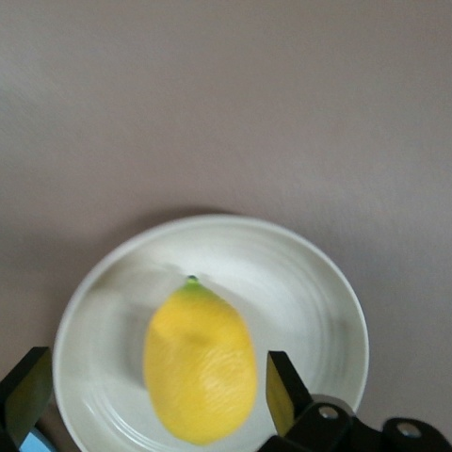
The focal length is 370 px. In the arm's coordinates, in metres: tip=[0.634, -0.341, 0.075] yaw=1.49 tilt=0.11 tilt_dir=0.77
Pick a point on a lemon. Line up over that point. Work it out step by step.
Lemon: at (199, 363)
Where the gripper would land: (158, 342)
Error right in the image ≈ 0.020 m
Error up in the image ≈ -0.008 m
Image right, in the arm's axes = (cos(yaw), sin(yaw)) = (cos(1.49), sin(1.49)) = (0.081, 0.997)
Image up, in the arm's axes = (-sin(yaw), cos(yaw)) = (-0.997, 0.081)
Move = error right * image right + error up * image up = 0.020 * (0.081, 0.997) + (-0.008) * (-0.997, 0.081) = (0.010, 0.019) m
Target = tip + move = (0.634, -0.341) + (0.010, 0.019) = (0.644, -0.322) m
Length of the move = sqrt(0.010^2 + 0.019^2) = 0.021 m
Lined up to begin with (within 0.02 m)? 0.021 >= 0.02, so no
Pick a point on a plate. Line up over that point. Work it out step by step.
Plate: at (321, 302)
Where the gripper would land: (158, 342)
Error right in the image ≈ 0.104 m
Error up in the image ≈ 0.002 m
Image right, in the arm's axes = (cos(yaw), sin(yaw)) = (cos(1.49), sin(1.49)) = (0.081, 0.997)
Image up, in the arm's axes = (-sin(yaw), cos(yaw)) = (-0.997, 0.081)
Move = error right * image right + error up * image up = 0.104 * (0.081, 0.997) + 0.002 * (-0.997, 0.081) = (0.006, 0.104) m
Target = tip + move = (0.634, -0.341) + (0.006, 0.104) = (0.640, -0.237) m
Length of the move = sqrt(0.006^2 + 0.104^2) = 0.104 m
Lined up to begin with (within 0.02 m)? 0.104 >= 0.02, so no
